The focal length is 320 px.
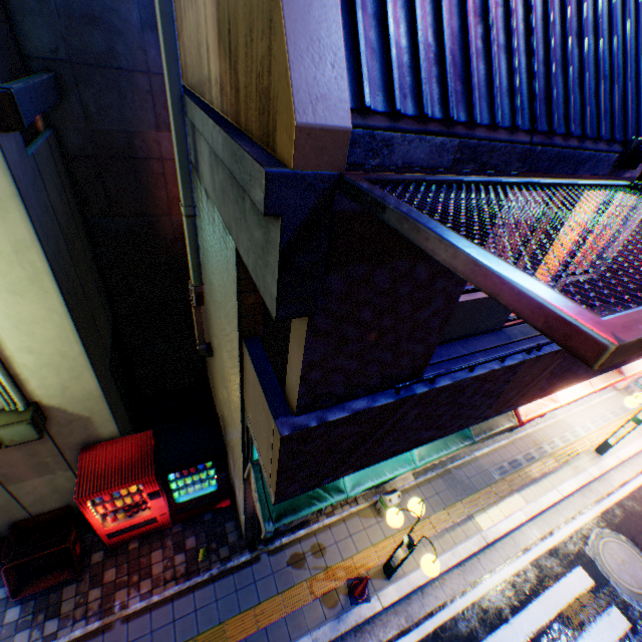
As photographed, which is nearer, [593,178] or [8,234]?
[8,234]

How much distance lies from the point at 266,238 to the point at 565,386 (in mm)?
5507

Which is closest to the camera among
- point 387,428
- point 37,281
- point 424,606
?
point 387,428

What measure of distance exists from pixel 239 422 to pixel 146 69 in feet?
17.9

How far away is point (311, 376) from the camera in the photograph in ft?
7.71

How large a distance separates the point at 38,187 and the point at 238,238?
3243mm

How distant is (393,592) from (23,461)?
6.92 meters

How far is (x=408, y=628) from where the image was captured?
5910 millimetres

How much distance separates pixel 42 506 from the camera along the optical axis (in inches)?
236

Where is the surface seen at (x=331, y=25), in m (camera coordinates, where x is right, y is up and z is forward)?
(0.04, 1.14, 1.24)

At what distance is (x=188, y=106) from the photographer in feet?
10.1

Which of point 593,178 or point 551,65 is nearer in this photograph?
point 551,65

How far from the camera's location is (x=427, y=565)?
489 centimetres

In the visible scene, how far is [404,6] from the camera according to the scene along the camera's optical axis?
1461 millimetres

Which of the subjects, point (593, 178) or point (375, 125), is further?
point (593, 178)

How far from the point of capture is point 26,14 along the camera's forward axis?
4141 millimetres

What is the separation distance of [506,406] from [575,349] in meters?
4.29

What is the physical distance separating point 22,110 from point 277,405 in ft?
11.9

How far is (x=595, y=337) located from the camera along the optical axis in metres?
0.62

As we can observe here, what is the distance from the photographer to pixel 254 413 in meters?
3.33

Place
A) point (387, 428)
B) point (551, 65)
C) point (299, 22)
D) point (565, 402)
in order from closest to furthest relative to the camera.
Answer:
1. point (299, 22)
2. point (551, 65)
3. point (387, 428)
4. point (565, 402)

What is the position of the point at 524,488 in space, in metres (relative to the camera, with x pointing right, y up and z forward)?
(5.17, -4.25, 8.17)

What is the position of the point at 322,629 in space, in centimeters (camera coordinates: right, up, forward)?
(3, -538, 559)
